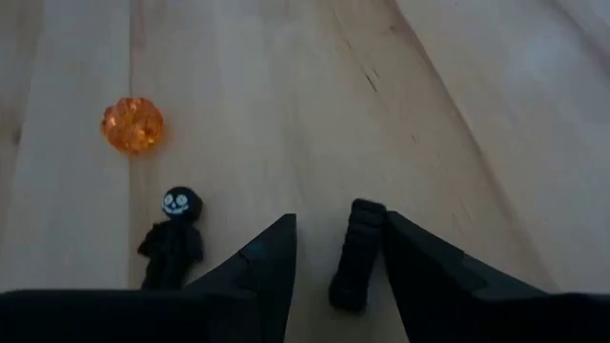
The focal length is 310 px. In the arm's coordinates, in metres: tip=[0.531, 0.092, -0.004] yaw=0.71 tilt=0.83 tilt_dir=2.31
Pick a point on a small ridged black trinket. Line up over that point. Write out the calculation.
Small ridged black trinket: at (359, 252)
Where the gripper would land: (336, 228)
Offset right in the picture ≈ 0.006 m
Offset up in the picture ≈ -0.010 m
Picture right, in the arm's axes = (cos(yaw), sin(yaw)) = (cos(0.71), sin(0.71)) = (0.758, 0.652)
Picture up, in the arm's axes = (-sin(yaw), cos(yaw)) = (-0.652, 0.758)
Move = offset right × picture right + offset up × picture up = 0.006 × (0.758, 0.652) + (-0.010) × (-0.652, 0.758) = (0.011, -0.004) m
New position = tip + move = (0.531, 0.092) + (0.011, -0.004) = (0.542, 0.088) m
Length of the move = √(0.011² + (-0.004)²) = 0.012 m
Lined up before moving (within 0.02 m)? 0.012 < 0.02, so yes
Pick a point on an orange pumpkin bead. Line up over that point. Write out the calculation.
Orange pumpkin bead: at (132, 124)
Where the gripper would land: (336, 228)
Offset right in the picture ≈ -0.078 m
Offset up in the picture ≈ 0.038 m
Picture right, in the arm's axes = (cos(yaw), sin(yaw)) = (cos(0.71), sin(0.71)) = (0.758, 0.652)
Picture up, in the arm's axes = (-sin(yaw), cos(yaw)) = (-0.652, 0.758)
Move = offset right × picture right + offset up × picture up = -0.078 × (0.758, 0.652) + 0.038 × (-0.652, 0.758) = (-0.084, -0.022) m
New position = tip + move = (0.531, 0.092) + (-0.084, -0.022) = (0.447, 0.070) m
Length of the move = √((-0.084)² + (-0.022)²) = 0.087 m
Lined up before moving (within 0.02 m)? 0.087 ≥ 0.02, so no
